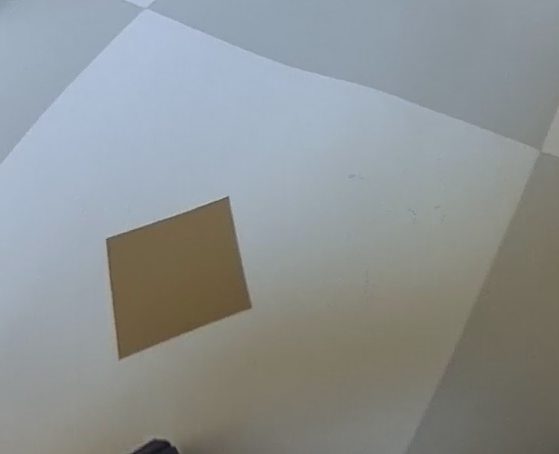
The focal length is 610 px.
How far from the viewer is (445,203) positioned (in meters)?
0.186

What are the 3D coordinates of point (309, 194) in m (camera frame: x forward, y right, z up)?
(0.193, 0.009, 0.010)

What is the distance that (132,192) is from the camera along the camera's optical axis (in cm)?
20.1

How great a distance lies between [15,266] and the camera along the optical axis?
0.188m

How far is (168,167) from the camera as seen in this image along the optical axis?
20.5 cm

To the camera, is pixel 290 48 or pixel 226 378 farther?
pixel 290 48

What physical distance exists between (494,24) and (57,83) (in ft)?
0.583

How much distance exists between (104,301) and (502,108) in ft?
0.492

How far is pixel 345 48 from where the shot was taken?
23.1cm

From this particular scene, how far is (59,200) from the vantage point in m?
0.200

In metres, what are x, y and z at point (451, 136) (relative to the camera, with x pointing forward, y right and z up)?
(0.200, 0.058, 0.032)

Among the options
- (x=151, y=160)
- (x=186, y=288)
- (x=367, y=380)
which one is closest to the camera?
(x=367, y=380)

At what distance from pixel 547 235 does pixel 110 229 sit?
0.456 feet

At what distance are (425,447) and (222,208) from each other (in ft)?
0.318

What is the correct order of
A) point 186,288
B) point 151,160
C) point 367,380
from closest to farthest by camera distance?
point 367,380 → point 186,288 → point 151,160

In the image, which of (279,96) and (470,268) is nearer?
(470,268)

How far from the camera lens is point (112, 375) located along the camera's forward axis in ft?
0.551

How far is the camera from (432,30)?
9.17 inches

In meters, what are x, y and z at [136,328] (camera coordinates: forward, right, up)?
(0.175, -0.043, -0.029)

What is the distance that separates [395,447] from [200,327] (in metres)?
0.065

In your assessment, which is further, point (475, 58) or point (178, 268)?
point (475, 58)

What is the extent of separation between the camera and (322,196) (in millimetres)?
193

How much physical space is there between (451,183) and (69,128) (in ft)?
0.452
